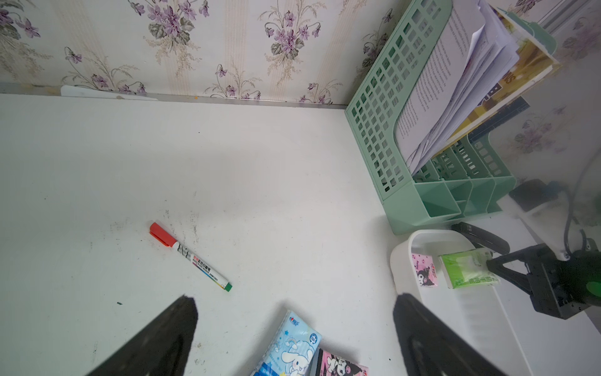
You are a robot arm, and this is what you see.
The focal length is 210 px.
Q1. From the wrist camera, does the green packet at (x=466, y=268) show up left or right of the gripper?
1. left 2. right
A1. 2

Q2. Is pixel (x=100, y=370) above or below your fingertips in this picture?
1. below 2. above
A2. 1

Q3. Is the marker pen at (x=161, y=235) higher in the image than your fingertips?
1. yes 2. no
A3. 1

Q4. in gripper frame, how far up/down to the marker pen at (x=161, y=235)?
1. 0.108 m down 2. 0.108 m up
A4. 1

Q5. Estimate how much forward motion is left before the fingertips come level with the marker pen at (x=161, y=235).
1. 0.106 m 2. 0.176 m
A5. 2

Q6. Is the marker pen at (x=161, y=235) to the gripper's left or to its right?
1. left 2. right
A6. 1

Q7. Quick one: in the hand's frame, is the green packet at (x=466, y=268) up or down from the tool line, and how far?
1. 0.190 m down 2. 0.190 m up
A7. 1

